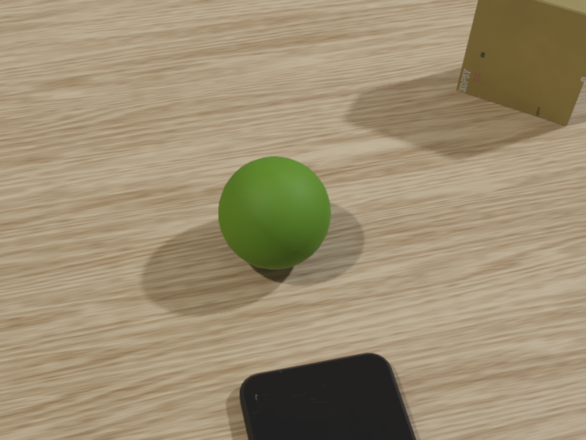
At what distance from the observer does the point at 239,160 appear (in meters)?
0.507

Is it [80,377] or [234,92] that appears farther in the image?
[234,92]

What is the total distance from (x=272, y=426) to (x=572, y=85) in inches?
10.49

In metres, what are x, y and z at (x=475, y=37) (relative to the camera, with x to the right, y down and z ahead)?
(0.106, -0.106, 0.516)

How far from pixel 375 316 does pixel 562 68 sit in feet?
0.610

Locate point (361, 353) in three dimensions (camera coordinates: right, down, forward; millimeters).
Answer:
(33, 64, 422)

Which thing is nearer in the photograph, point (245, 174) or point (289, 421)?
point (289, 421)

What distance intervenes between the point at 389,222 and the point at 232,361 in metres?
0.120

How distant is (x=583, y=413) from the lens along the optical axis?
414 millimetres

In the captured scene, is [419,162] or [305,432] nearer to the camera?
[305,432]

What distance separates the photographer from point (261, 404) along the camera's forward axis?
40.2 cm

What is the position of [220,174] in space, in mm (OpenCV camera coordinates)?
(-41, -25, 499)

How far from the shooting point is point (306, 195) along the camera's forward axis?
424 mm

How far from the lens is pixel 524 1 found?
48.5 centimetres

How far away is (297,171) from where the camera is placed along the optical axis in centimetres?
42.9

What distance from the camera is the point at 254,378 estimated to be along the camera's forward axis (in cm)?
41.0

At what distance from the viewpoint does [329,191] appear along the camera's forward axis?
1.623 feet

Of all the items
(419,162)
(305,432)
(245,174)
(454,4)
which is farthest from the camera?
(454,4)

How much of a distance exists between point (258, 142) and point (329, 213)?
0.312 ft

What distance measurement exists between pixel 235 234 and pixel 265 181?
30 millimetres

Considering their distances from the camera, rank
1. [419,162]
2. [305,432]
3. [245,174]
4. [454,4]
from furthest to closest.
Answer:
1. [454,4]
2. [419,162]
3. [245,174]
4. [305,432]

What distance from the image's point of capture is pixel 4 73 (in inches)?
21.43

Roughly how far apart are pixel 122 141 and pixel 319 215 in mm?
145
